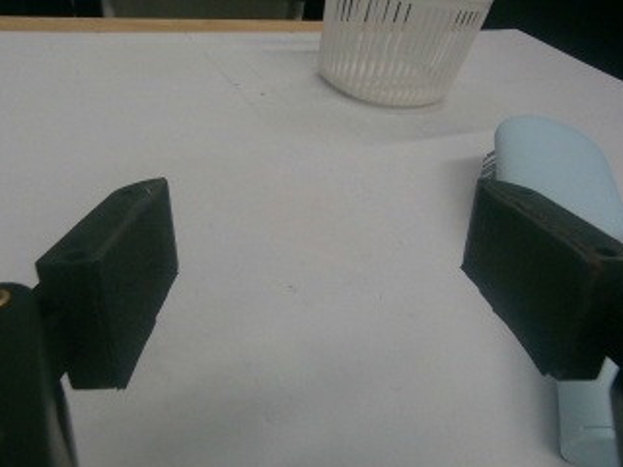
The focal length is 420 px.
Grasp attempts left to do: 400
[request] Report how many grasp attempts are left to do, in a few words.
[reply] 400 grasp attempts
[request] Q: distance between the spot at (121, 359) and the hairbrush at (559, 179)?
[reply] Somewhere around 24.4 cm.
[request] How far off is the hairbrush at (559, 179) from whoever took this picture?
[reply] Roughly 23.9 cm.
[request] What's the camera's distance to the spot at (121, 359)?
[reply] It's 7.7 cm away.
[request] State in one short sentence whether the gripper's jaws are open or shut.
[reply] The gripper's jaws are open.
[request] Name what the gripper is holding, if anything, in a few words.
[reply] Nothing
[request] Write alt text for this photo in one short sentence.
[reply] Two dark gripper fingers over a white table with a slotted white plastic basket and a pale blue object.
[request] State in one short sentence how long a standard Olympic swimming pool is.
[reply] A standard Olympic swimming pool is 50 metres long.
